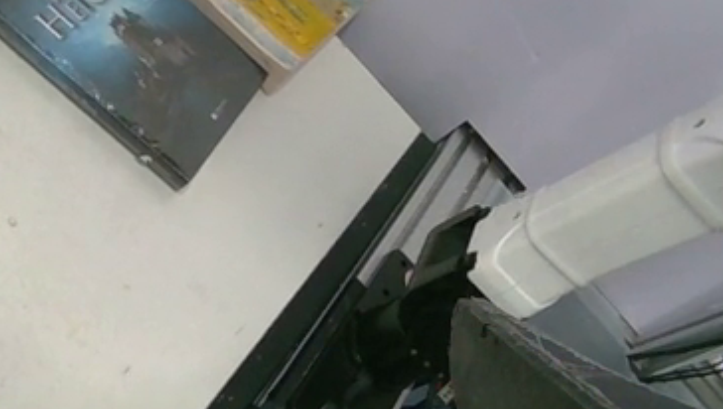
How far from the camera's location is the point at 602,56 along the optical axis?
81.1 centimetres

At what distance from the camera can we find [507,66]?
33.56 inches

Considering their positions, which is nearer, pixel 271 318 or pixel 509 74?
pixel 271 318

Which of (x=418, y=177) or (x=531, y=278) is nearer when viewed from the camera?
(x=531, y=278)

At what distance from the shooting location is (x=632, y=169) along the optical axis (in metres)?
0.487

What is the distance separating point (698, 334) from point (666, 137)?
454 millimetres

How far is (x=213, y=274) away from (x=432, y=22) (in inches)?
14.75

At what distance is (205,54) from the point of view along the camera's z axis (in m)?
0.678

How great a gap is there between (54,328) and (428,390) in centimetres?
30.7

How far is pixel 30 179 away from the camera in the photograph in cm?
54.6

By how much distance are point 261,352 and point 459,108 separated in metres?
0.387

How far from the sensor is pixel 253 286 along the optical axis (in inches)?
24.91

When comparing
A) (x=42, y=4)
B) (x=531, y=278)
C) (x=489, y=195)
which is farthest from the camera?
(x=489, y=195)

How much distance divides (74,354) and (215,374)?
0.340ft

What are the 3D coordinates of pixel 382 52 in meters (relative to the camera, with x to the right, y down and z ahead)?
(0.018, -0.155, 0.894)

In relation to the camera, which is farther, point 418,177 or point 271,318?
point 418,177

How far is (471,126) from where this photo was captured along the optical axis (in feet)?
2.948

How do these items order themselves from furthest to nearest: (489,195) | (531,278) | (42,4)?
(489,195) → (42,4) → (531,278)

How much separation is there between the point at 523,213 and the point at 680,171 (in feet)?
0.325

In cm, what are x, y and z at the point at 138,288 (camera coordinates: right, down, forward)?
(-15.1, 5.7, 56.6)

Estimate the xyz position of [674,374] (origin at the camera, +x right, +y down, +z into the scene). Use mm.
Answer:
(302, 167, 900)

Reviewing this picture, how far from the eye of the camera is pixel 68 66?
58.4cm

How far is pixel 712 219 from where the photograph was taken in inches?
18.62
